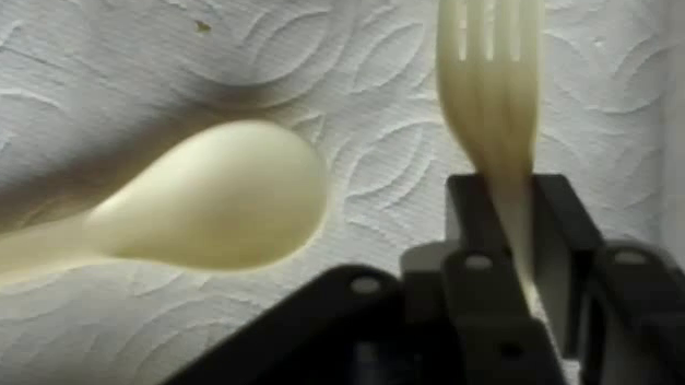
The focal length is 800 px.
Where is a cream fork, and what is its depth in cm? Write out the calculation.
Position in the image: (489, 16)
Opposite edges: (438, 71), (540, 77)
Size in the image = √((540 − 438)² + (77 − 71)²) = 102 px
Physical size ≈ 2.2 cm
Depth = focal length × physical size ÷ size in the image = 800 × 2.2 ÷ 102 = 17.3 cm
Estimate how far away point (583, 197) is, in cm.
21.9
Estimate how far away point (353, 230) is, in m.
0.203
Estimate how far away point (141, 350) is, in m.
0.191
